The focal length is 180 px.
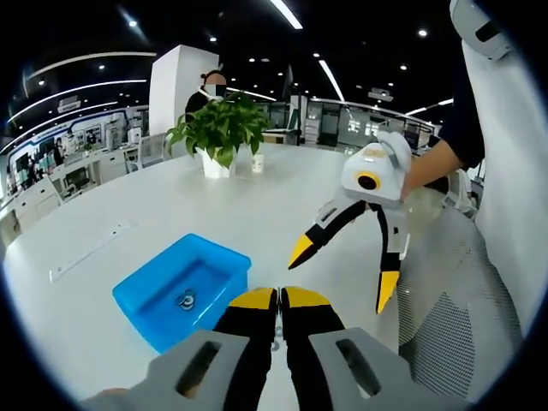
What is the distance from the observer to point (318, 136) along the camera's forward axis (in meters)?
5.456

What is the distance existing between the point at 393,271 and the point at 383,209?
3.06 inches

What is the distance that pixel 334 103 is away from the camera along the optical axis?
4848mm

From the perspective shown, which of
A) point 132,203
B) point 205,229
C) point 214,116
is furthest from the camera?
point 214,116

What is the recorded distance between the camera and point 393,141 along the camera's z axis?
0.535ft

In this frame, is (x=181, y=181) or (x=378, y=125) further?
(x=378, y=125)

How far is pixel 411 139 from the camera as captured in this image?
14.400 ft

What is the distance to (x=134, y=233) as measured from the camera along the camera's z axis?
32.3 cm

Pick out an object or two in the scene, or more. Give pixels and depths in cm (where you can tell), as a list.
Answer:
- potted plant (220, 136)
- white power strip (88, 250)
- blue container (181, 292): 21.6 cm

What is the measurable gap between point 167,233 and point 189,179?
0.390m

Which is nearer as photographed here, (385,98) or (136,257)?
(136,257)

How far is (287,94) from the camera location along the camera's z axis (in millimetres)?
1617

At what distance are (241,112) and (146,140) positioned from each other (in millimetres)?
2114

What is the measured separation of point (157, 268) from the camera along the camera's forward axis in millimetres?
207

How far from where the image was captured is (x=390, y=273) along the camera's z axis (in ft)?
0.522

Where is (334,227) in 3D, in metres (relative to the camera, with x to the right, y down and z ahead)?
(0.075, 0.027, 0.231)

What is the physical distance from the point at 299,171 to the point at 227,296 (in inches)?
28.35

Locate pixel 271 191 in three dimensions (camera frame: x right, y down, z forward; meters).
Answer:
(-0.022, -0.051, 0.592)
